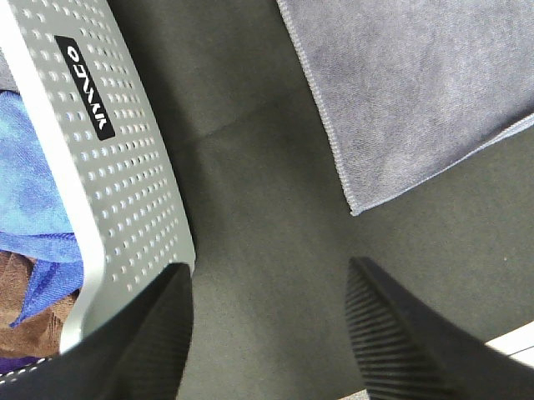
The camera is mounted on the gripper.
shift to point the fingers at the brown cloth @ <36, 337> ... left 6 inches; down 5 inches
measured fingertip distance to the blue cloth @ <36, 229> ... 10 inches
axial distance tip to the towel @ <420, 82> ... 8 inches
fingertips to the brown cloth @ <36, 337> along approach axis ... 5 inches
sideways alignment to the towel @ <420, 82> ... right 5 inches
